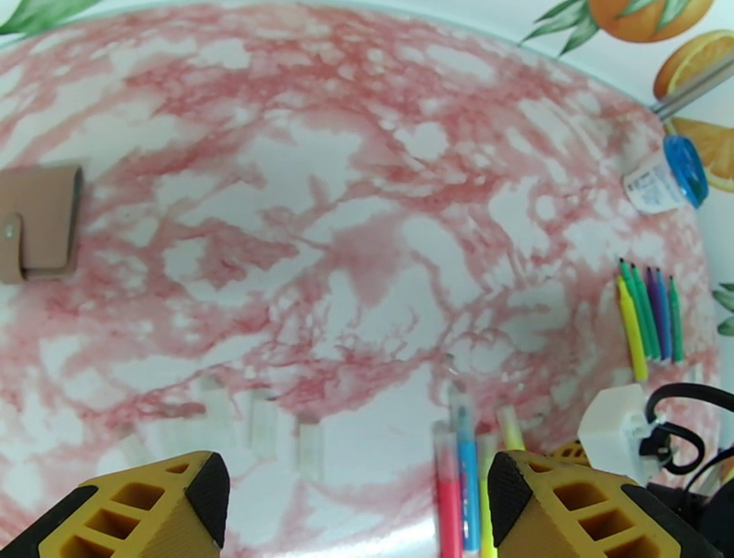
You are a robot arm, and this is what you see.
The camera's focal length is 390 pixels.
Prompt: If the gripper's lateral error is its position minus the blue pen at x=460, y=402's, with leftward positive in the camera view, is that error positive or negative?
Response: positive

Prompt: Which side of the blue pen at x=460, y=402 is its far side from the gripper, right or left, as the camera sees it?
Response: right

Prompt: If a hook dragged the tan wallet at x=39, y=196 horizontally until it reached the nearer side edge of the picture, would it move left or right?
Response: left

